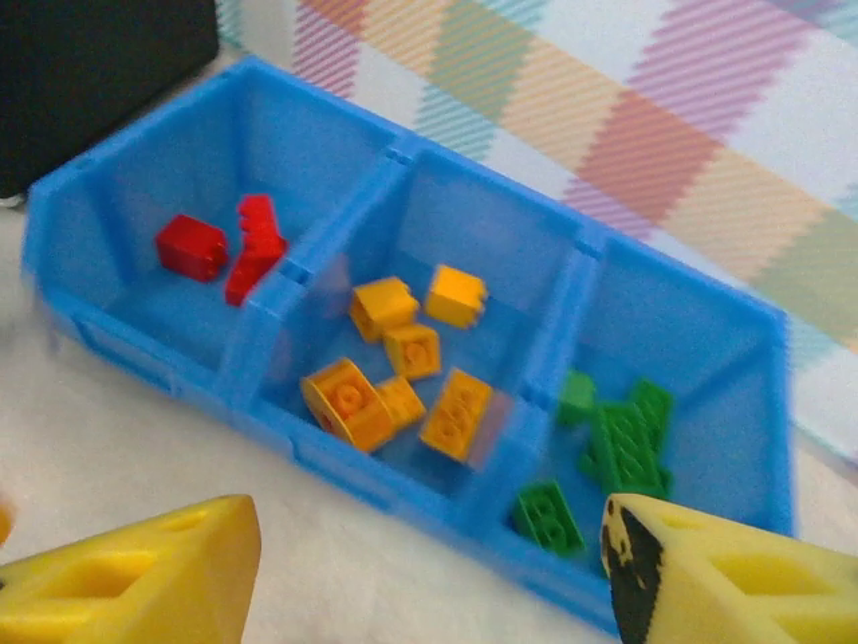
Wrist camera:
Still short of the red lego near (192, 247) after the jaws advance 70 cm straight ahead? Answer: no
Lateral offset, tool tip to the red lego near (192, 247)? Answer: 17.5 cm left
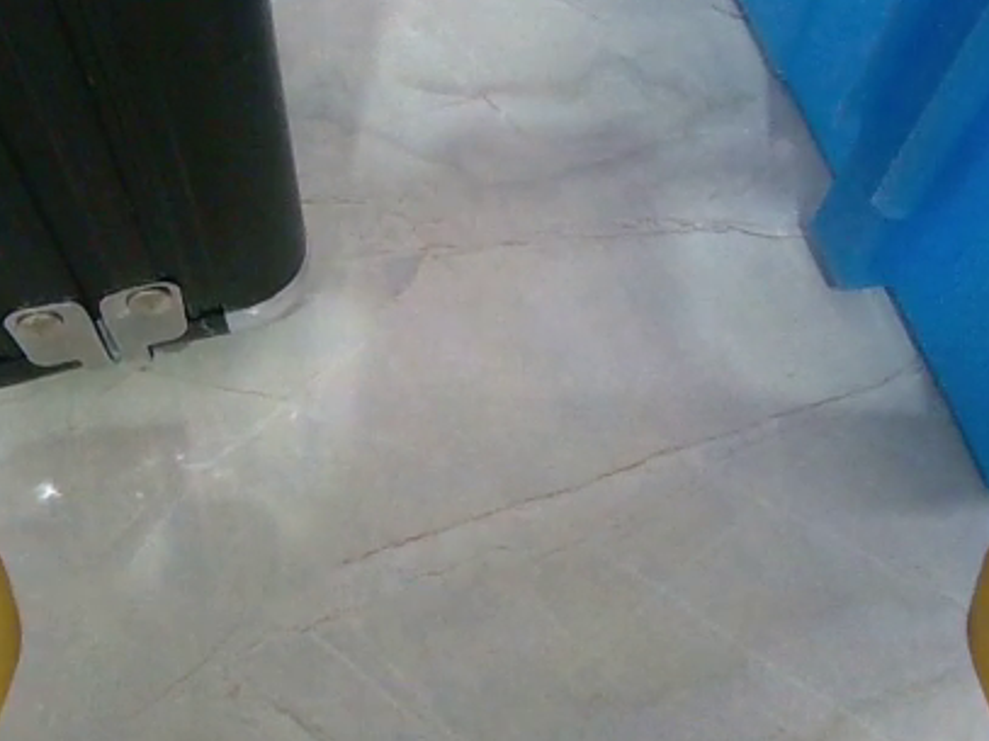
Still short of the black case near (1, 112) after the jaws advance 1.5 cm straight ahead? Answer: yes
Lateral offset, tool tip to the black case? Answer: 5.1 cm left
